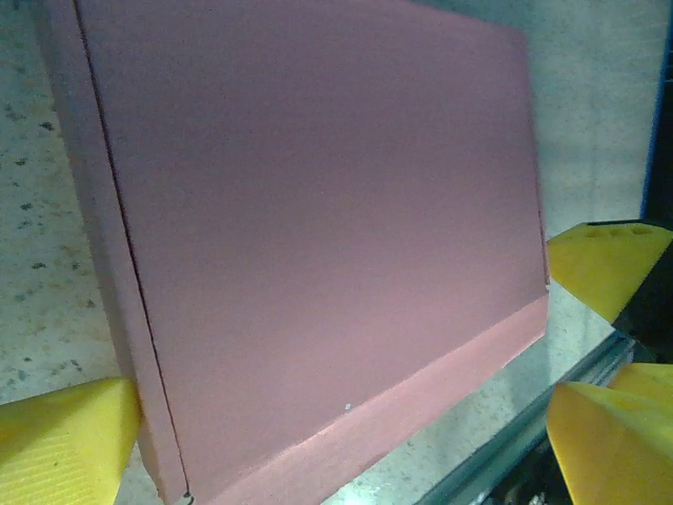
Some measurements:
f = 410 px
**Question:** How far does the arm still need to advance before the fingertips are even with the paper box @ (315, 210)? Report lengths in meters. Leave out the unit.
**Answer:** 0.046

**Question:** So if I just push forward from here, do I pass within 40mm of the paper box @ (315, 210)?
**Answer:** Yes

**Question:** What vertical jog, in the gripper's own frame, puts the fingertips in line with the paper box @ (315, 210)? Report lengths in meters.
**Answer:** up: 0.028

